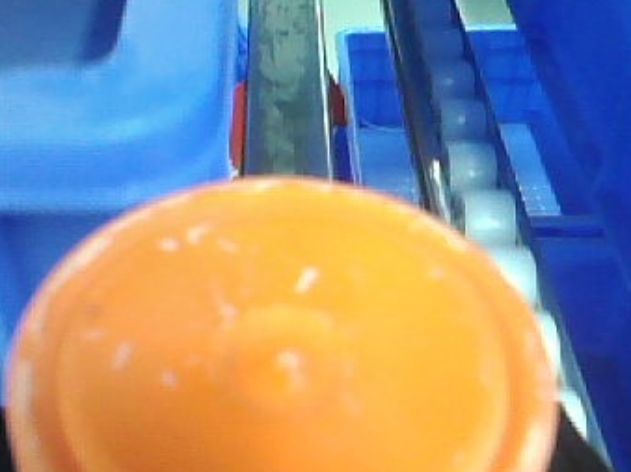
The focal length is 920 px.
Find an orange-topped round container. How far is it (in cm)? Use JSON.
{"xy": [281, 391], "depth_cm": 7.6}
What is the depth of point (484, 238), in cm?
36.7
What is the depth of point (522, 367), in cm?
8.1
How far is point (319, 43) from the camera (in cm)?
42.1
